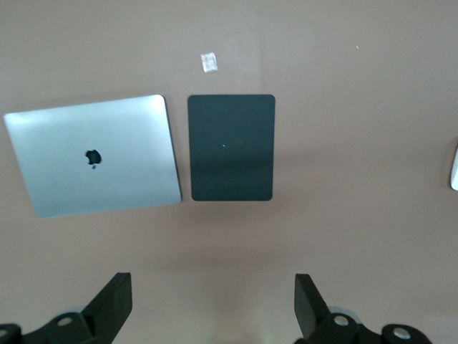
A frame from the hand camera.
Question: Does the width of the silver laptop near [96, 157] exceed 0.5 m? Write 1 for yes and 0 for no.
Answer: 0

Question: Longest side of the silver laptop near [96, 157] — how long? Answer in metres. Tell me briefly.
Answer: Around 0.308 m long.

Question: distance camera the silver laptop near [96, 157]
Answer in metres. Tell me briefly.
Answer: That's 0.536 m.

